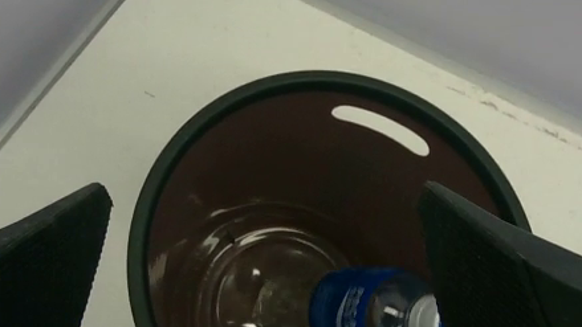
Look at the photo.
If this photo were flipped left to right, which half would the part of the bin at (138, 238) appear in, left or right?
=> Right
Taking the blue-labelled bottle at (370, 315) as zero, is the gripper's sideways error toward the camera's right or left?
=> Left
